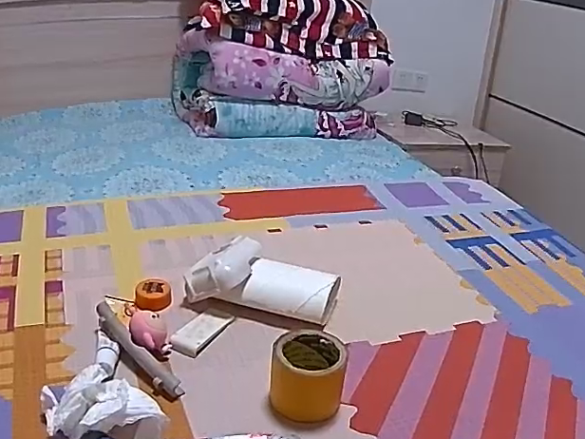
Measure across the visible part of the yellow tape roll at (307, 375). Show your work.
Physical size ≈ 4.6 cm
Opposite edges: (270, 374), (343, 382)
Apparent size = √((343 - 270)² + (382 - 374)²) = 73 px
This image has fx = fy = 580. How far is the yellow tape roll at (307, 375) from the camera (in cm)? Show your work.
Depth = focal length × physical size / apparent size = 580 × 4.6 / 73 = 36.5 cm
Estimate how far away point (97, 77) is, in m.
1.824
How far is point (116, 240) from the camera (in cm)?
51.4
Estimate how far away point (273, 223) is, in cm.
58.9
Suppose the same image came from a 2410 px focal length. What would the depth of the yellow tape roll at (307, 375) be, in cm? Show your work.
Depth = focal length × physical size / apparent size = 2410 × 4.6 / 73 = 151.9 cm
